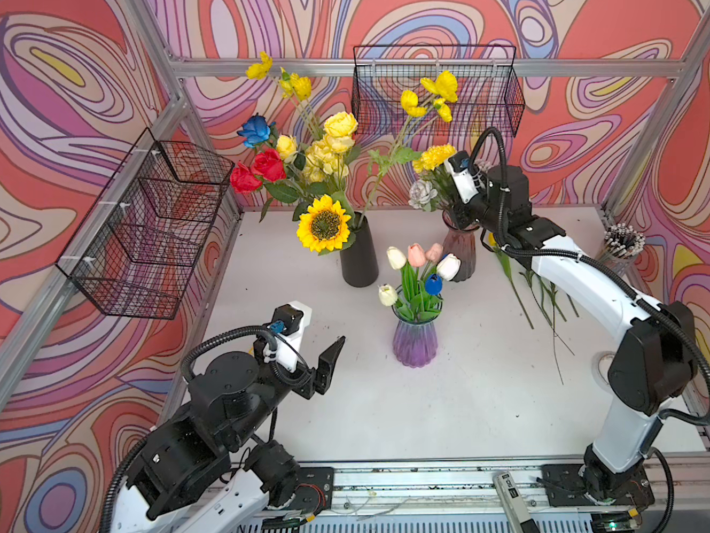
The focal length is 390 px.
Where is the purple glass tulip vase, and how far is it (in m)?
(414, 346), 0.965 m
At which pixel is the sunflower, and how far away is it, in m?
(322, 228), 0.667 m
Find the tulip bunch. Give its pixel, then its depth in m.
(422, 272), 0.778 m
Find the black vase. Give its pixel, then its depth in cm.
(359, 260), 98.6 cm
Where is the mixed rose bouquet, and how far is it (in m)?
(287, 171), 0.708 m
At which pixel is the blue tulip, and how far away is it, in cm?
(435, 283), 67.6 cm
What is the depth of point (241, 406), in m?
0.45
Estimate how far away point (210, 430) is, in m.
0.45
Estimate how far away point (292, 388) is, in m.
0.54
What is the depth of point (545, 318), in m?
0.98
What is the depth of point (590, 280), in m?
0.55
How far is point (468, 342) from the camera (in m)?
0.94
